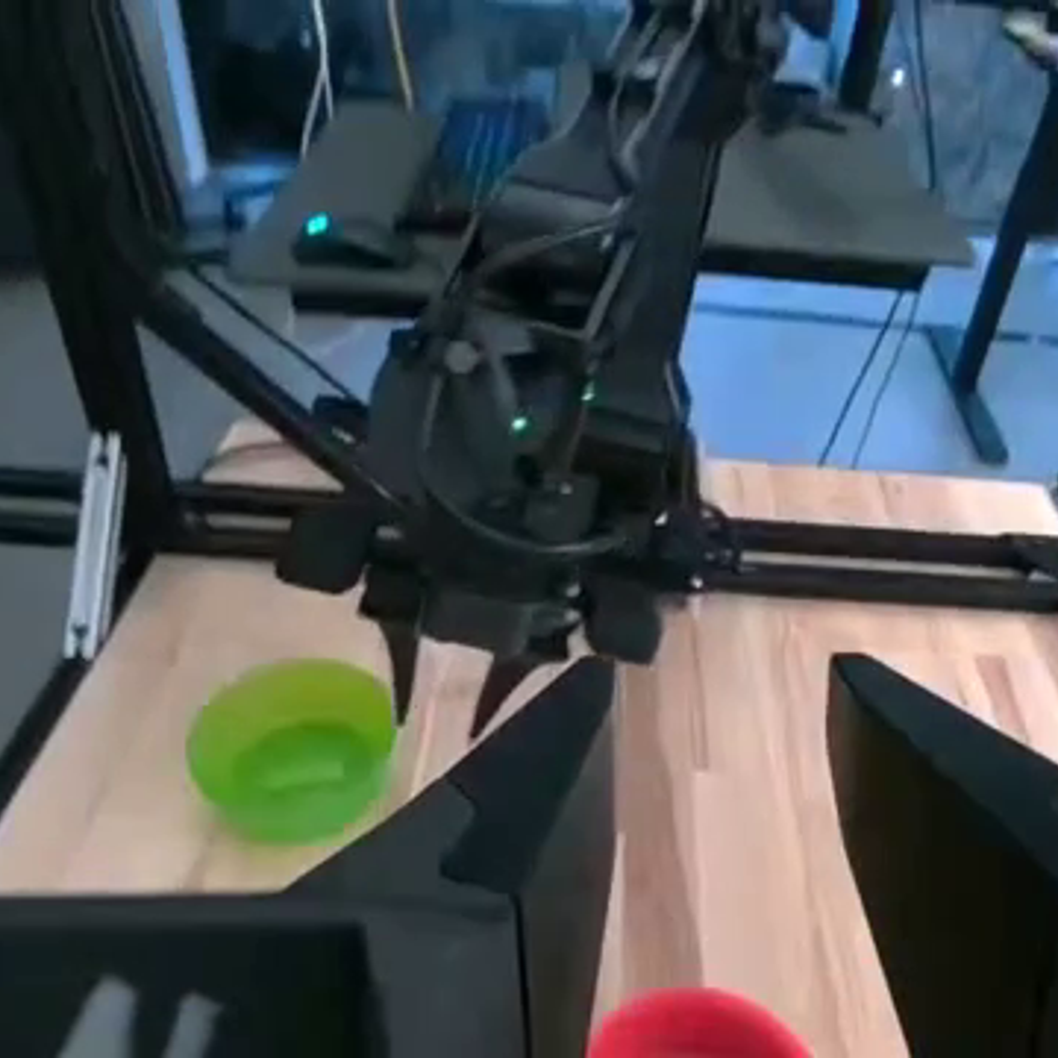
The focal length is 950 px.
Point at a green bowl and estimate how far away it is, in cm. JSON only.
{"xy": [295, 730], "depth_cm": 60.6}
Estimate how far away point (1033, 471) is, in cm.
257.7
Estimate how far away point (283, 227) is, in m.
1.030
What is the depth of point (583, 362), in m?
0.381
